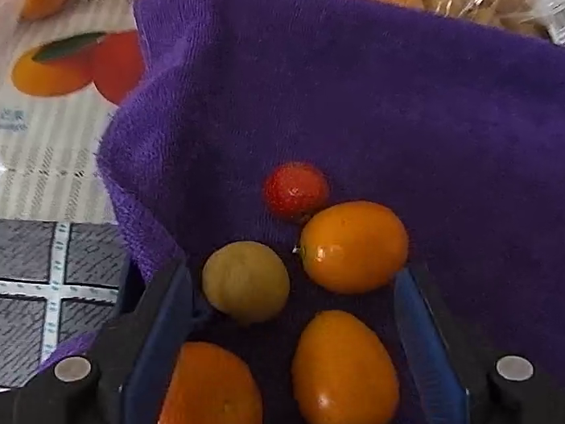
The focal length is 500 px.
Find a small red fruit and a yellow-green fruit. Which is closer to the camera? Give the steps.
Small red fruit: at (296, 190), depth ≈ 17.3 cm
Yellow-green fruit: at (244, 282), depth ≈ 14.7 cm
Compare the depths: 14.7 < 17.3
Answer: yellow-green fruit
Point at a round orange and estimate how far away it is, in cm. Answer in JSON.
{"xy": [204, 409], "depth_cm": 11.5}
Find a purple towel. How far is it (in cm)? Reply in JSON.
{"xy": [462, 143], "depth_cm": 21.8}
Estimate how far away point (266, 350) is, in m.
0.15
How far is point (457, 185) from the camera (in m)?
0.20
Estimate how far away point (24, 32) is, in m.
0.23
